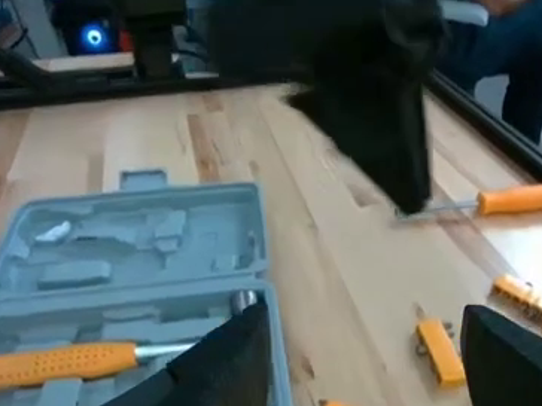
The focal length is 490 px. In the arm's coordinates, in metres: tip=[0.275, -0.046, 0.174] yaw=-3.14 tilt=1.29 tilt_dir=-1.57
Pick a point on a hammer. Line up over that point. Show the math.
Hammer: at (70, 365)
Going straight down, the gripper lands: below the picture
Offset right in the picture ~ -0.169 m
Offset up in the picture ~ 0.111 m
Picture right, in the arm's axes = (cos(yaw), sin(yaw)) = (cos(-3.14), sin(-3.14)) = (-1.000, -0.002)
Picture up, in the arm's axes = (-sin(yaw), cos(yaw)) = (0.002, -1.000)
Move = offset right * picture right + offset up * picture up = -0.169 * (-1.000, -0.002) + 0.111 * (0.002, -1.000) = (0.169, -0.111) m
Target = tip + move = (0.275, -0.046) + (0.169, -0.111) = (0.444, -0.157) m
Distance to move = sqrt(0.169**2 + (-0.111)**2) = 0.202 m
Lined up to begin with (within 0.02 m)? 0.202 >= 0.02, so no
